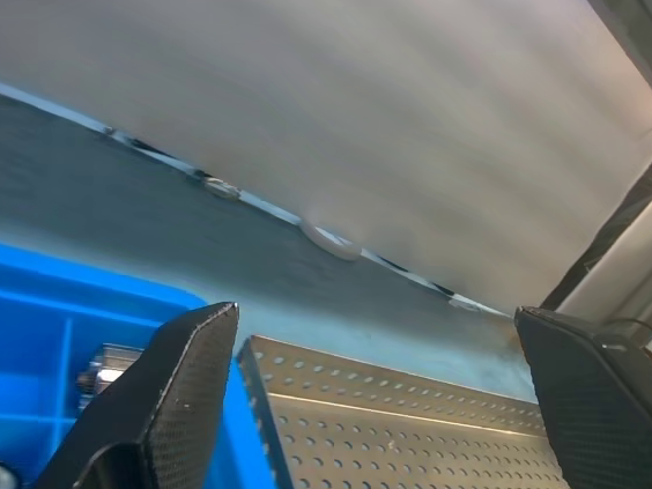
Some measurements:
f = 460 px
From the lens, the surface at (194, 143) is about 0.533 m away.
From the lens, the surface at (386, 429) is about 0.326 m away.
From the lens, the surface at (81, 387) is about 0.187 m away.
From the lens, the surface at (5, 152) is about 0.374 m away.
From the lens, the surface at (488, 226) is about 0.755 m away.
